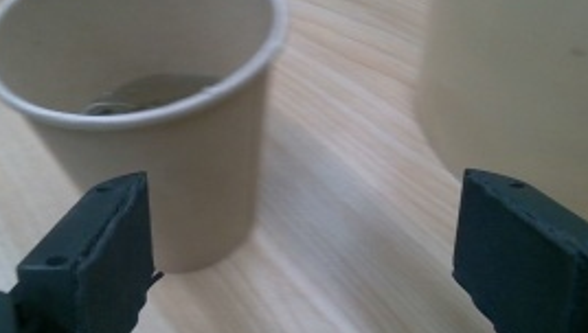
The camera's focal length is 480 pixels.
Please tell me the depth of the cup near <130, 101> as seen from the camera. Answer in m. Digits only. 0.154
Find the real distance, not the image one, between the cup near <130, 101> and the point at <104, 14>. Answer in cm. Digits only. 2.8
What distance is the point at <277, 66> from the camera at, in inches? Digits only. 9.1
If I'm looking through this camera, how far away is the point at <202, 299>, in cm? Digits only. 15.5
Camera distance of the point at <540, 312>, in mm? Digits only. 75
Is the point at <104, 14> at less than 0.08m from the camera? No.
